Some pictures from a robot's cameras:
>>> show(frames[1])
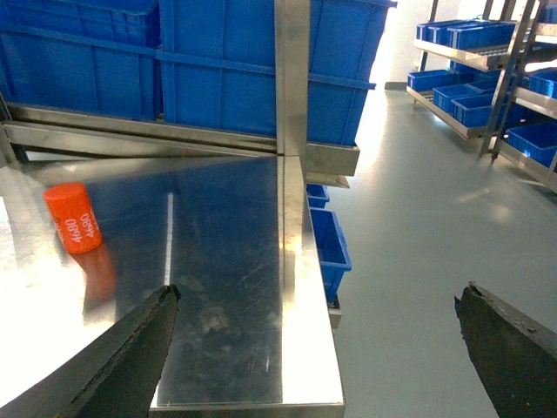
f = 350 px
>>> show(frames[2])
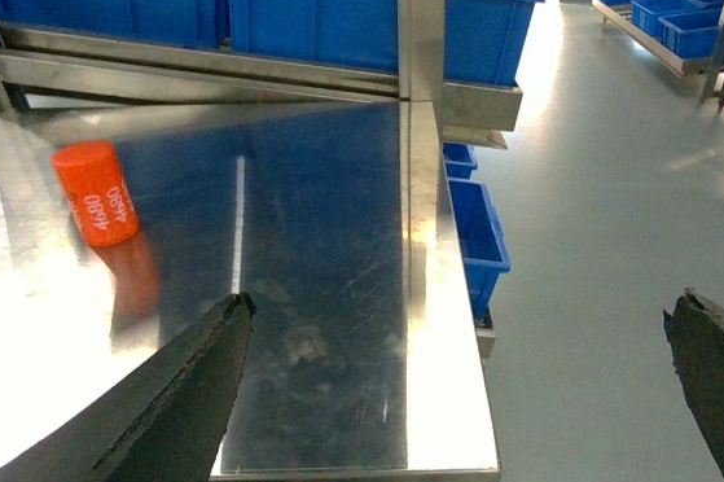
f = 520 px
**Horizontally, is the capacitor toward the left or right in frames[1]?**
left

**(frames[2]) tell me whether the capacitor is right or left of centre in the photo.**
left

